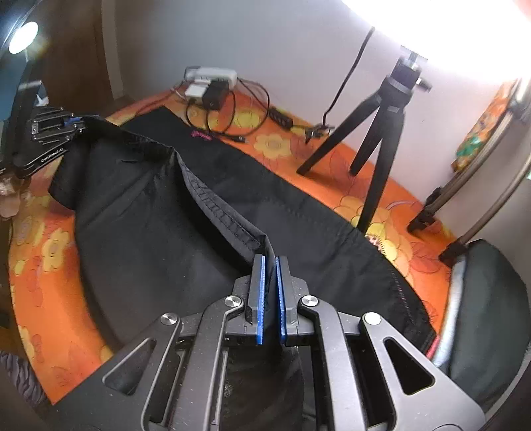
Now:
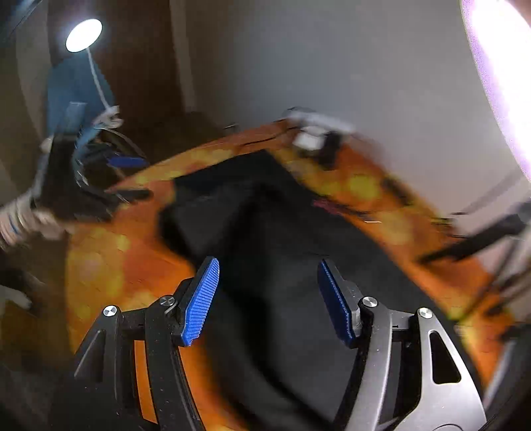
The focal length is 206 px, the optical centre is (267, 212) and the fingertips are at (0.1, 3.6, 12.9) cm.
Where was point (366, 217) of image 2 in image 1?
[244, 139]
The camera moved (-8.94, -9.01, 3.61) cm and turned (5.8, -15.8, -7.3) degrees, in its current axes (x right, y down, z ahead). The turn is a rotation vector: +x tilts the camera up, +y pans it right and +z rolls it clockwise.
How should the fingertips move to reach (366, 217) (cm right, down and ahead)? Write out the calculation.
In image 1: (244, 139)
Lens distortion: too large to triangulate
Estimated depth ~ 28.4 cm
Right of the camera ~ 14.9 cm
Down from the camera ~ 0.7 cm
Offset = (right, down, depth) - fingertips = (14.9, 0.7, 28.4) - (0.1, 3.6, 12.9) = (14.8, -2.9, 15.5) cm
Would the fingertips close on that exact spot? no
